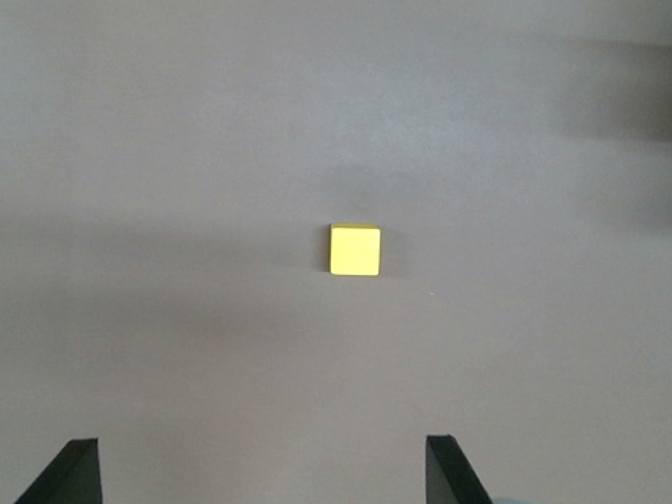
### Point 274,268 is how far from the block at pixel 356,251, in cm?
10.2 centimeters

### What's the camera depth reading for the block at pixel 356,251, in cm?
58.1 centimeters

### Estimate how far from the lens point 141,152 is. Measure in cm.
59.7 centimeters

### How far back from the lens is point 274,268, in cm?
62.5 centimeters

### Camera-to-point 244,50 range, in cm?
58.6 centimeters

### Could you estimate how much farther point 318,384 is from the camera than point 66,454, in cm?
50.0 centimeters

